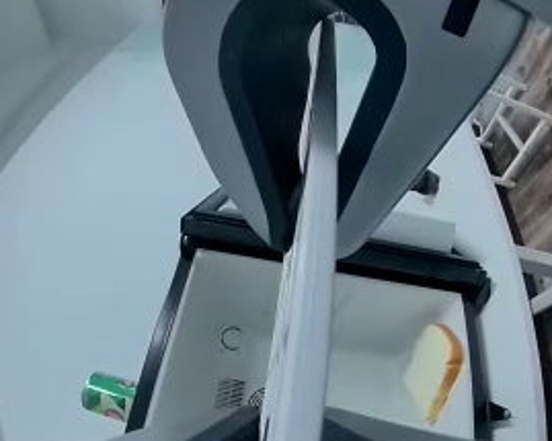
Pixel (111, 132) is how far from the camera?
143.9 cm.

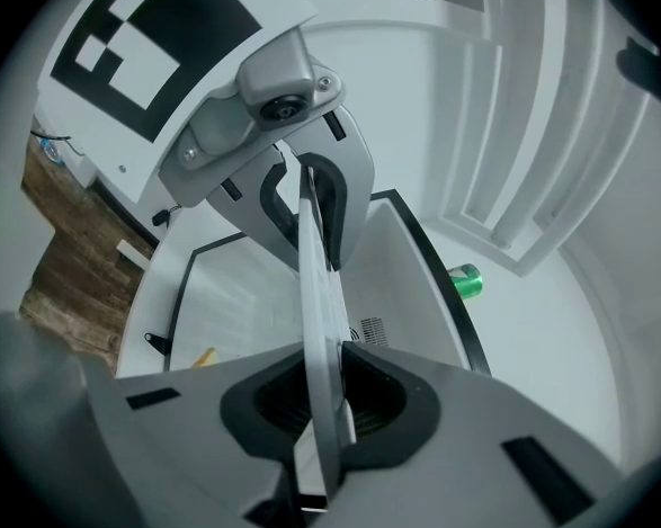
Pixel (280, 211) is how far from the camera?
10.2 cm.

